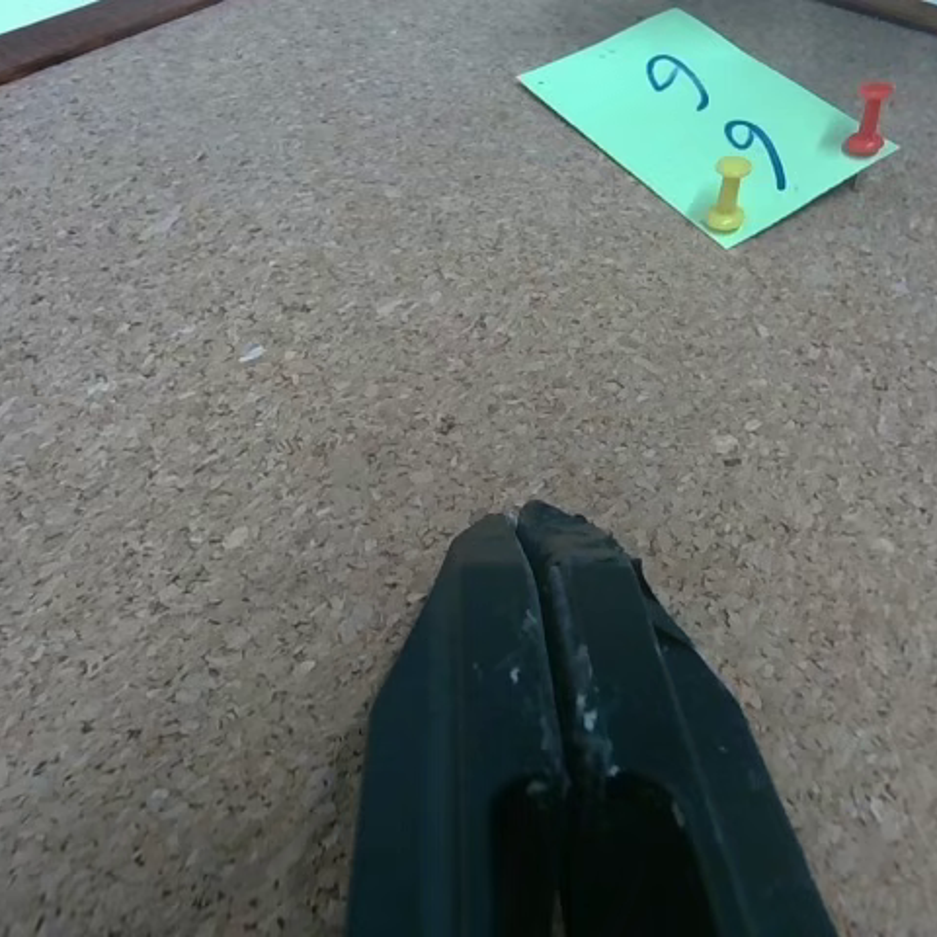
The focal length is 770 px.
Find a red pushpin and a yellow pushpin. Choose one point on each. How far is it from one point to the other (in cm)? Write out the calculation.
Red pushpin: at (867, 122), depth ≈ 16.8 cm
Yellow pushpin: at (727, 190), depth ≈ 15.2 cm
Difference across the image ≈ 4.3 cm
Depth difference = 16.8 - 15.2 = 1.6 cm
Distance = √(difference across the image² + depth difference²) = √(4.3² + 1.6²) = 4.6 cm
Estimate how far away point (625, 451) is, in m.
0.118
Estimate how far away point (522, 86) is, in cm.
19.0
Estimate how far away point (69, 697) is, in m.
0.090
